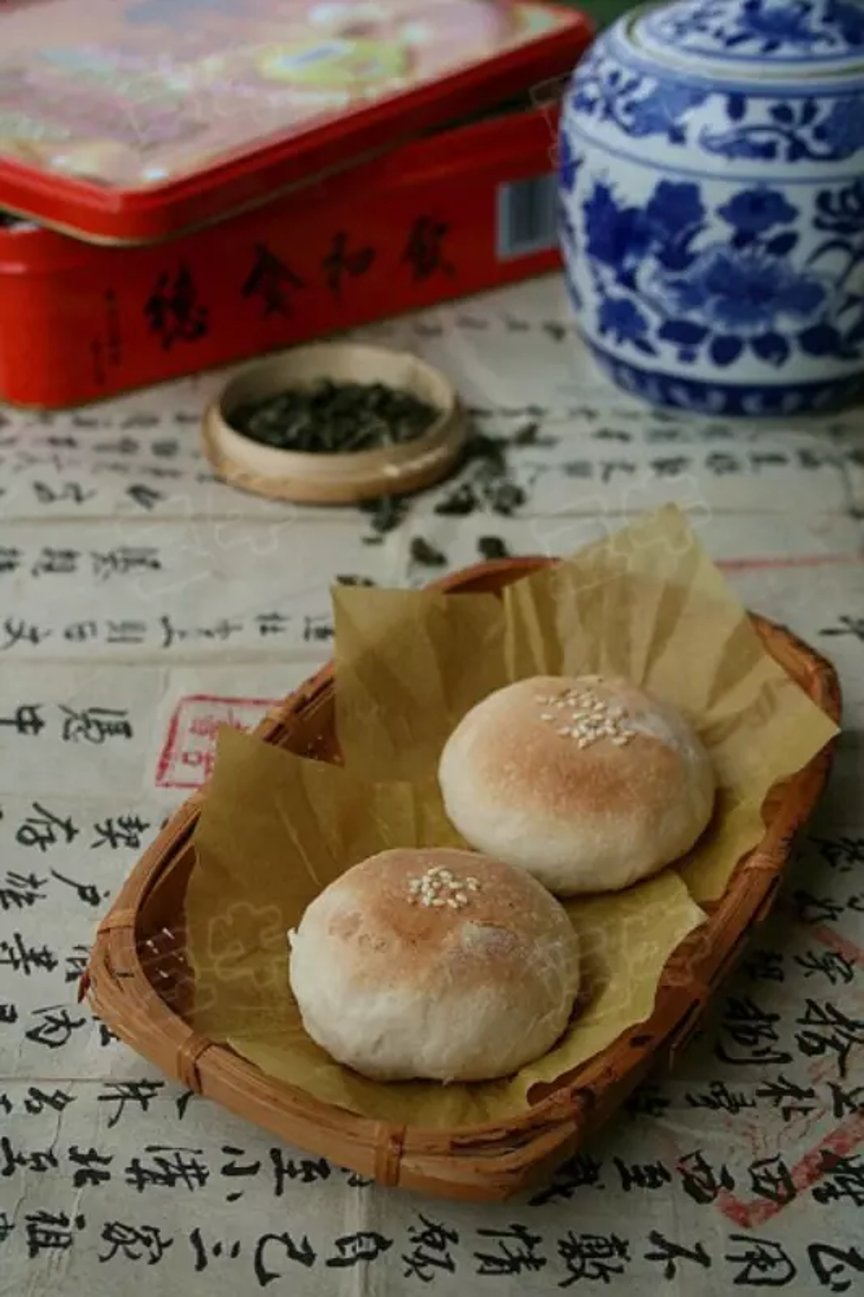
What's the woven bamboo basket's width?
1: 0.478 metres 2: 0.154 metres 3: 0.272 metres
2: 0.154 metres
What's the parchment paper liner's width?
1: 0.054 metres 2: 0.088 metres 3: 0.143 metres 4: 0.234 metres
3: 0.143 metres
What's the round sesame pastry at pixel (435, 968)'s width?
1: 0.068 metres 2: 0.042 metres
1: 0.068 metres
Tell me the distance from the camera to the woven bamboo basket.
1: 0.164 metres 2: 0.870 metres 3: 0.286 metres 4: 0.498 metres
4: 0.498 metres
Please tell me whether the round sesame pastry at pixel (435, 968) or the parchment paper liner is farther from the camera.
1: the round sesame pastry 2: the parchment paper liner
2: the parchment paper liner
